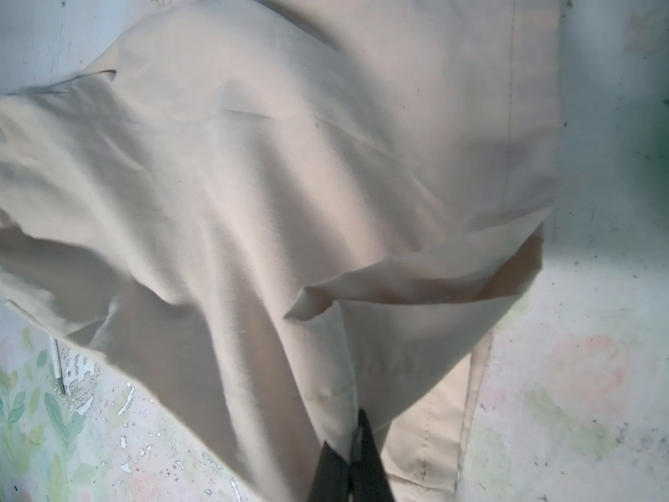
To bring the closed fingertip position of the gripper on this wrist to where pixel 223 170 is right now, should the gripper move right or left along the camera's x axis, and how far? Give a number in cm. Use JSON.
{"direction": "left", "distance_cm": 8.7}

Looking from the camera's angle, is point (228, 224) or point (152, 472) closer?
point (228, 224)

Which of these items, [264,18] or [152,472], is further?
[152,472]

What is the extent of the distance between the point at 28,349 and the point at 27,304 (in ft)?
0.44

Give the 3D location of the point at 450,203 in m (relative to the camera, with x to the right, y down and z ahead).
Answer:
(0.075, -0.028, 0.179)

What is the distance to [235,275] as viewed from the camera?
220 millimetres

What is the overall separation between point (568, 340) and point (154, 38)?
15.08 inches

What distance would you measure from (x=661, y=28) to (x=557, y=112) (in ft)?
0.20

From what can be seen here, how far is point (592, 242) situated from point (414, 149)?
115 mm

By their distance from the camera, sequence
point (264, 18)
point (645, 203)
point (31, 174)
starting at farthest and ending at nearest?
1. point (31, 174)
2. point (264, 18)
3. point (645, 203)

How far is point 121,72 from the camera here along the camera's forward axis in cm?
28.3

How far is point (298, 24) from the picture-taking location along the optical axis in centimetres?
19.9

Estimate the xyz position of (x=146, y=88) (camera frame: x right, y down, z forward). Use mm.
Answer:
(-171, -138, 270)

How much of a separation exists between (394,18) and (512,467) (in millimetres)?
276

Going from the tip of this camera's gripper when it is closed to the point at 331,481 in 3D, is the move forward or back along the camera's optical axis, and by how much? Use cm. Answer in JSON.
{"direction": "back", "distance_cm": 3.1}

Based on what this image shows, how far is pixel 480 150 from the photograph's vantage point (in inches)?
6.87

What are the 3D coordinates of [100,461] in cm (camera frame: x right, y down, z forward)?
(-25.2, 21.2, 30.6)

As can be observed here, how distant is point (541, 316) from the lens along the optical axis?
0.17 meters

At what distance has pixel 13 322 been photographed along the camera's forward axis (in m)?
0.36

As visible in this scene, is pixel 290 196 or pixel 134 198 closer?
pixel 290 196

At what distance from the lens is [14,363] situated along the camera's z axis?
0.36m

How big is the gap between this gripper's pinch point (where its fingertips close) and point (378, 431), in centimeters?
2.1

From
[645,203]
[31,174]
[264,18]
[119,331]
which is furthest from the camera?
[31,174]

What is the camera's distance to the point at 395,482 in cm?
19.4

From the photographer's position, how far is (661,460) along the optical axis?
0.472 feet

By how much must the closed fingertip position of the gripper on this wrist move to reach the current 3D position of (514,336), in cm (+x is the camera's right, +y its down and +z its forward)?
(11.0, -0.4, 7.8)

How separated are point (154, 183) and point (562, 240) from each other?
1.061 feet
